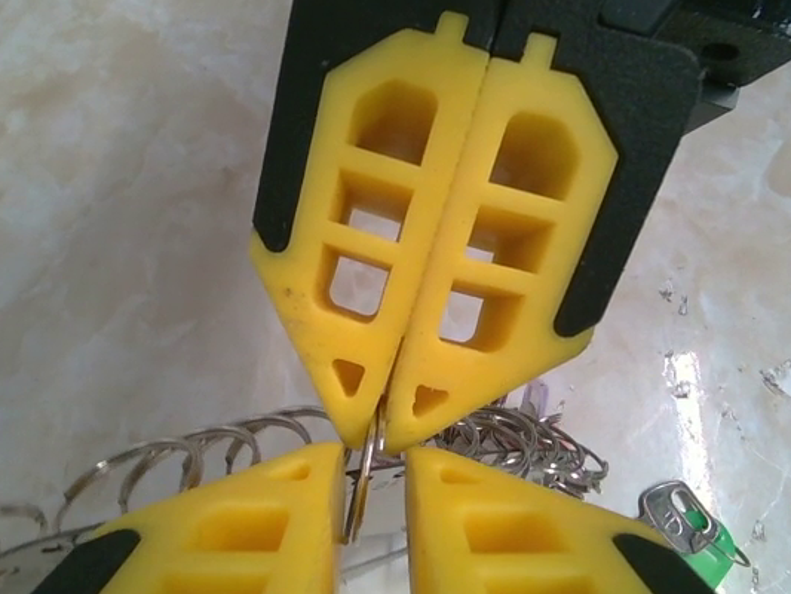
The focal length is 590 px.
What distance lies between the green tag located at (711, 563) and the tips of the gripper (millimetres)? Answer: Approximately 181 mm
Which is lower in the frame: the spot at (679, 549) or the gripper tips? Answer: The spot at (679, 549)
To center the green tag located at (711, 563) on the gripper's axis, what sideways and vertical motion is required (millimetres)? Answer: Right by 120 mm, down by 116 mm
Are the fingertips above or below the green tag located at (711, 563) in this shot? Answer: Above
